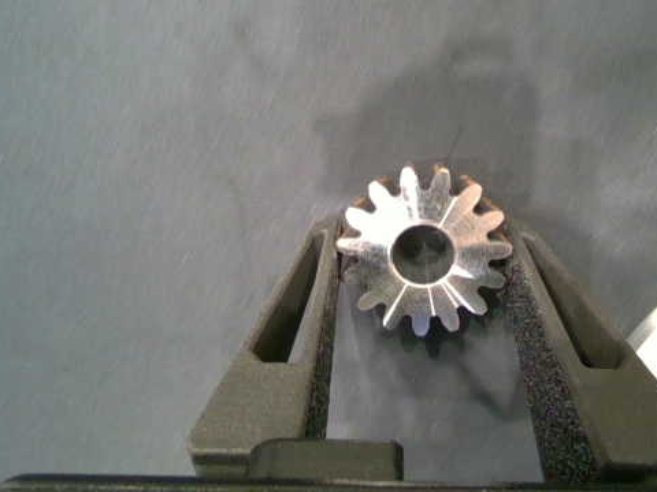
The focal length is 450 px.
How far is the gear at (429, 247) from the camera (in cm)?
11.4
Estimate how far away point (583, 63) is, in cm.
11.8
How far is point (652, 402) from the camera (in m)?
0.07
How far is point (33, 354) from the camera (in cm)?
15.3
